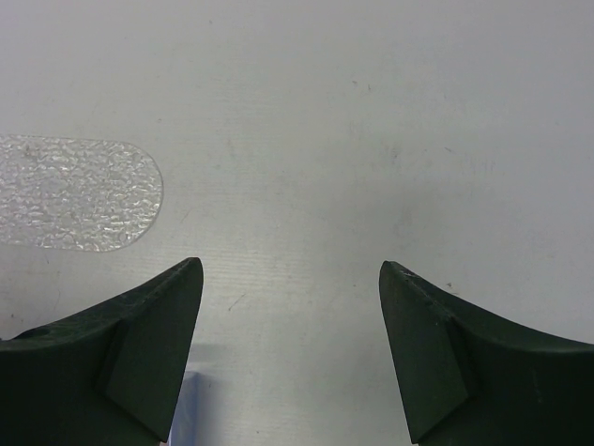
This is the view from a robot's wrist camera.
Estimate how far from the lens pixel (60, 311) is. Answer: 35.1 centimetres.
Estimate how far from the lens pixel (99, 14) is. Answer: 42.7 centimetres.
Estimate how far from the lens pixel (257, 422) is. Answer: 32.3 centimetres.
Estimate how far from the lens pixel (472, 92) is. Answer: 38.6 centimetres.
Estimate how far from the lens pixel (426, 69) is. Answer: 39.4 centimetres.
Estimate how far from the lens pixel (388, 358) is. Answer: 33.1 centimetres.
